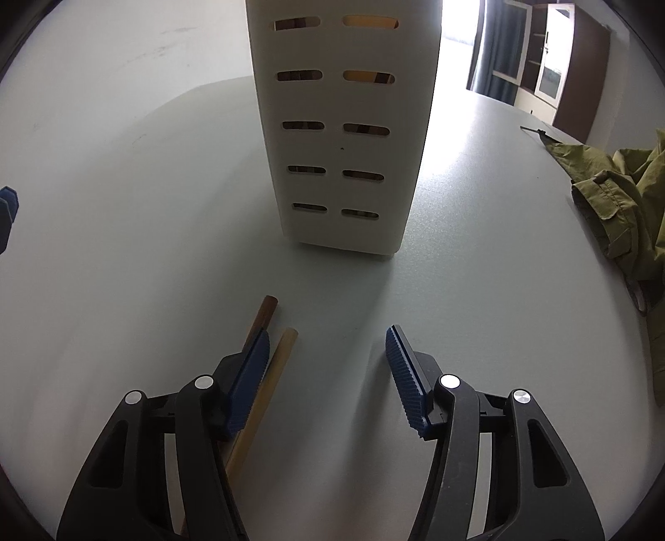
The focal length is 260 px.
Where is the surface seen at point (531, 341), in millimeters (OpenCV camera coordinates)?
(124, 42, 119)

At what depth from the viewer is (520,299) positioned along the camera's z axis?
0.447 feet

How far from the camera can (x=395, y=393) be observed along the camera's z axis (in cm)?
10.9

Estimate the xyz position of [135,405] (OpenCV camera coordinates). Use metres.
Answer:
(-0.063, 0.043, 0.056)

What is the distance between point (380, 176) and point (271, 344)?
99mm

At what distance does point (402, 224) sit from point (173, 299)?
0.146 m

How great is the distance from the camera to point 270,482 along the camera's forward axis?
0.273ft

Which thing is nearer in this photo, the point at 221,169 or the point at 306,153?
the point at 306,153

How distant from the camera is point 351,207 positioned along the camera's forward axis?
12.9cm

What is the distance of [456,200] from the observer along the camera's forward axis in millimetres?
195

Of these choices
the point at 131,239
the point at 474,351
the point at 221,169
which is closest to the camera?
the point at 474,351

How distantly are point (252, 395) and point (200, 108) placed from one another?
579 mm

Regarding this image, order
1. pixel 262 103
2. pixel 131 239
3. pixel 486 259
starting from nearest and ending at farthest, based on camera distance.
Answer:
pixel 262 103 → pixel 486 259 → pixel 131 239

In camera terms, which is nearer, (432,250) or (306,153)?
(306,153)

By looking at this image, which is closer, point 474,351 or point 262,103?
point 262,103

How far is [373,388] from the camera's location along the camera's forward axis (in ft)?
0.365

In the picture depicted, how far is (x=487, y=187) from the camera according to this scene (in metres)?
0.211

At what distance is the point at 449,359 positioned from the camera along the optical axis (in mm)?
118

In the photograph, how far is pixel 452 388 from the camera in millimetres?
70

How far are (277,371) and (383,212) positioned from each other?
0.094 metres

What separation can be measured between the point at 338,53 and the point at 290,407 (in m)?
0.149

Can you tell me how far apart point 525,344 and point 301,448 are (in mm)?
137

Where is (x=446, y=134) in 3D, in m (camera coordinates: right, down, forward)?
(0.154, -0.186, 0.285)
